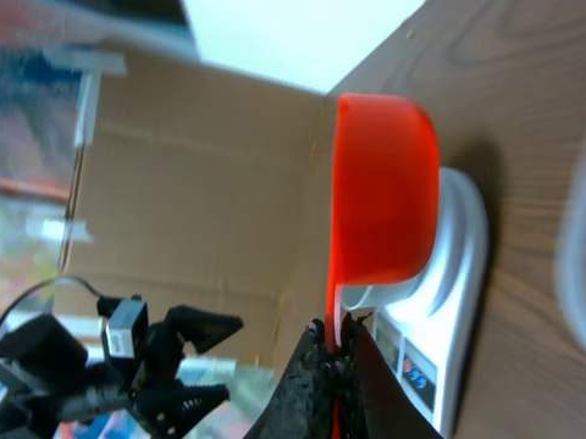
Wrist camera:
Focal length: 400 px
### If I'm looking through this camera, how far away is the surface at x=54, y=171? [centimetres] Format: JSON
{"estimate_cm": 110.0}

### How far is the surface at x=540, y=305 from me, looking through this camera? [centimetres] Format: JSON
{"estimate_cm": 24.1}

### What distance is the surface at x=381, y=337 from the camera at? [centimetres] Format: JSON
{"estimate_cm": 42.3}

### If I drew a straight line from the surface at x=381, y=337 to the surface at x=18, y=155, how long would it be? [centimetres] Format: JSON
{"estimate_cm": 109.1}

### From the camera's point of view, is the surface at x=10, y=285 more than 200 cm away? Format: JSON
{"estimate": false}

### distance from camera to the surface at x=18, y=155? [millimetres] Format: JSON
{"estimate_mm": 1090}

